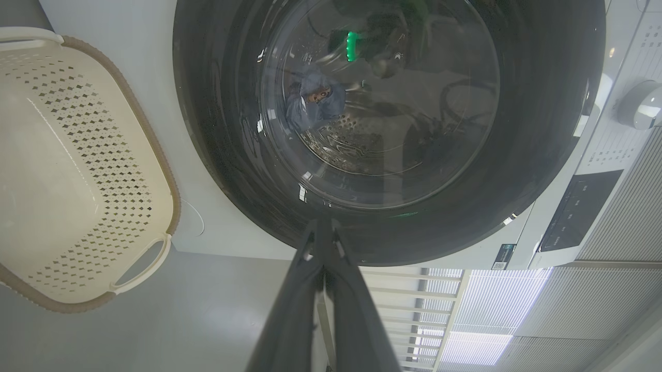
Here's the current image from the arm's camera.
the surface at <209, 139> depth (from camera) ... 325mm
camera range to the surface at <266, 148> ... 346mm
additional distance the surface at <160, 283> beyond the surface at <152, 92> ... 170mm
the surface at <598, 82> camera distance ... 236mm
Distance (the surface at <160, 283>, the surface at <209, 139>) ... 384mm
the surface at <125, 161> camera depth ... 378mm
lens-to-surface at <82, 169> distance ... 380mm
